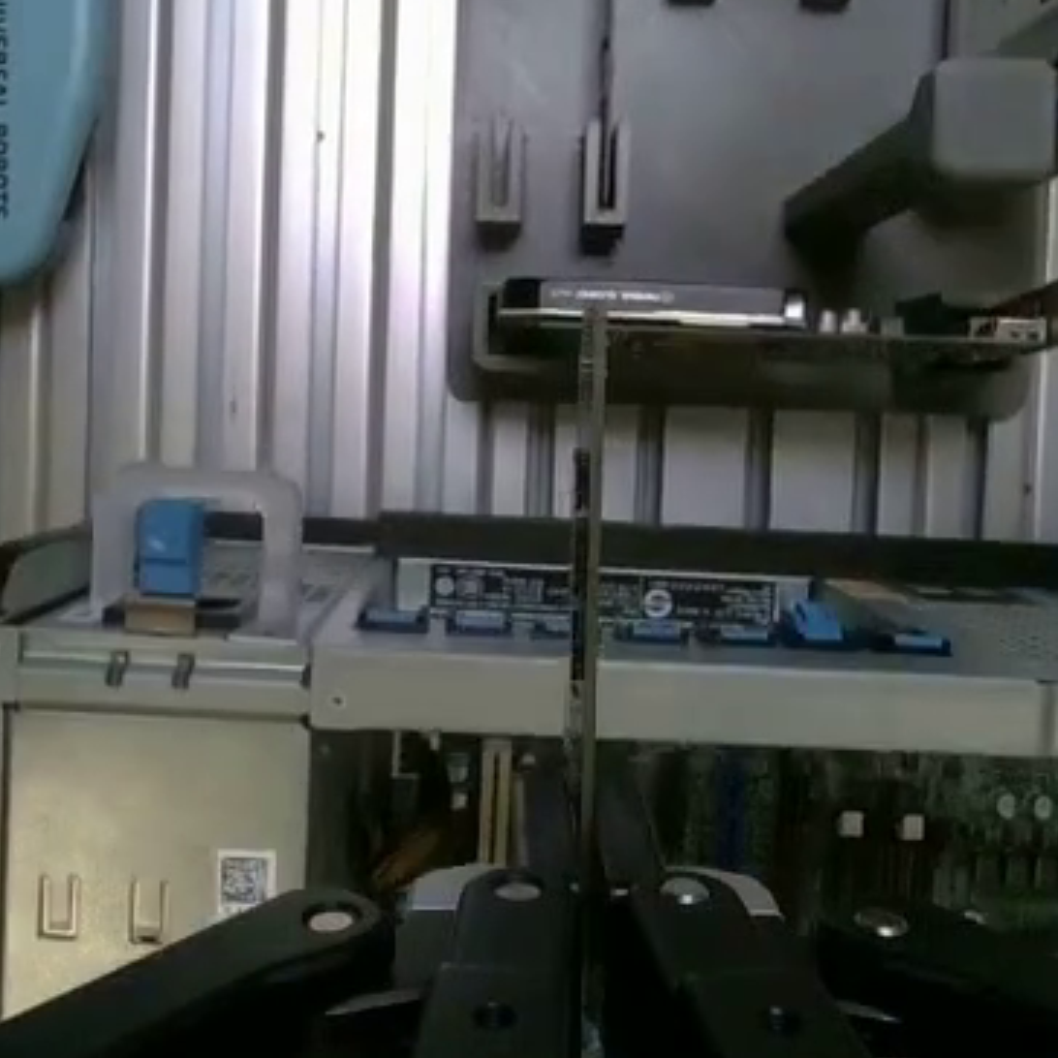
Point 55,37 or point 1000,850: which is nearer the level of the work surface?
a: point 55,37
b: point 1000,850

b

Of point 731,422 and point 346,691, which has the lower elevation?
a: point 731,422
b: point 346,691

a

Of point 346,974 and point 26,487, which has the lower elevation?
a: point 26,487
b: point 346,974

a

